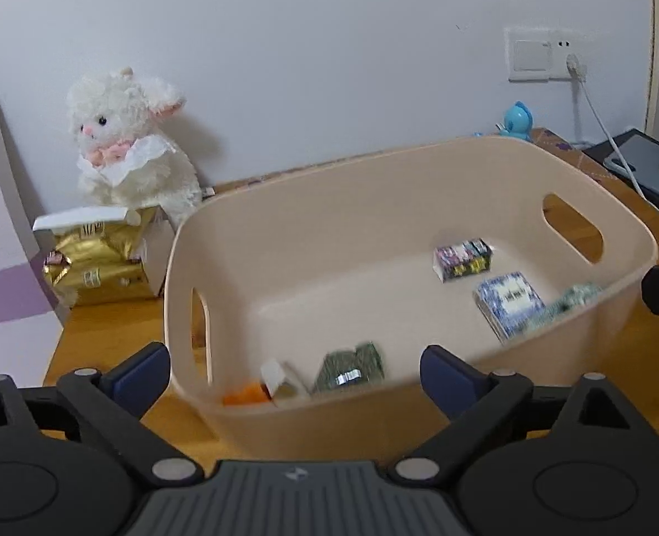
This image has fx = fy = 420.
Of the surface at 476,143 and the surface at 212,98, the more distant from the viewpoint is the surface at 212,98.
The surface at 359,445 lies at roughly 7.5 in from the camera.
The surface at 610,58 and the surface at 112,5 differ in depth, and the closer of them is the surface at 112,5.
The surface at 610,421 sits 2.9 in from the camera.
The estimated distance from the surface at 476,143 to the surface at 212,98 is 14.2 in.
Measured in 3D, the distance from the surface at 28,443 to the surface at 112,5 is 21.8 in.
